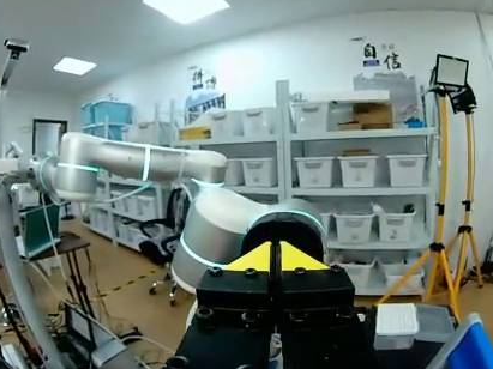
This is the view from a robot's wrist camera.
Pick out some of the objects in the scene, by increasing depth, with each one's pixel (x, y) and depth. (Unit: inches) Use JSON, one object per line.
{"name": "yellow tripod", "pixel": [437, 249], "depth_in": 54.8}
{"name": "yellow tripod", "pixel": [466, 235], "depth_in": 56.9}
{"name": "white storage bin", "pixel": [414, 285], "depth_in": 62.4}
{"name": "white storage bin", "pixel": [406, 170], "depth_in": 63.7}
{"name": "white storage bin", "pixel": [392, 227], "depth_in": 64.7}
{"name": "white storage bin", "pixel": [355, 229], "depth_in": 67.1}
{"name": "white storage bin", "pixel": [361, 170], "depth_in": 68.3}
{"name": "white storage bin", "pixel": [359, 272], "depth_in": 68.6}
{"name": "white storage bin", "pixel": [312, 171], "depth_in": 73.3}
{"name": "white storage bin", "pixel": [310, 118], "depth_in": 73.9}
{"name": "cardboard box", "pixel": [374, 114], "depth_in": 75.0}
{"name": "white storage bin", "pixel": [257, 171], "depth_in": 80.0}
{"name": "white storage bin", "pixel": [259, 121], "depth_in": 81.4}
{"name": "white storage bin", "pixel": [234, 175], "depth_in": 84.0}
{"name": "white storage bin", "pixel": [223, 123], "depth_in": 85.0}
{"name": "black office chair", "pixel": [162, 235], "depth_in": 92.4}
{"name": "white storage bin", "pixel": [145, 204], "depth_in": 100.7}
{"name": "blue storage bin", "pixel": [112, 112], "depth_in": 118.4}

